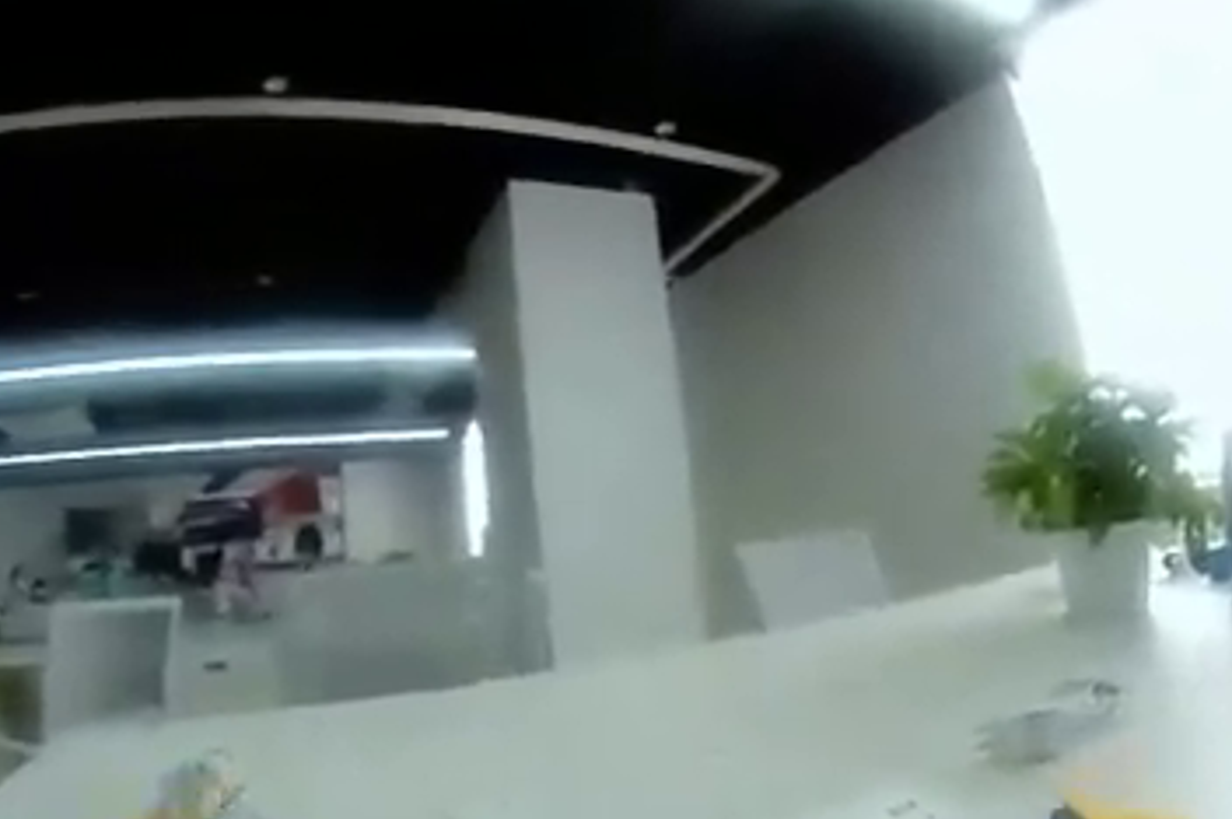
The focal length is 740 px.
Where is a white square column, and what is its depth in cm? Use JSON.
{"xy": [561, 302], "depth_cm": 301.2}
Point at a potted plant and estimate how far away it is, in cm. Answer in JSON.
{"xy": [1090, 477], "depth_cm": 81.7}
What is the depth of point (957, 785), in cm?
42.1
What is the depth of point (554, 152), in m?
2.97
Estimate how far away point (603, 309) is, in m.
3.09
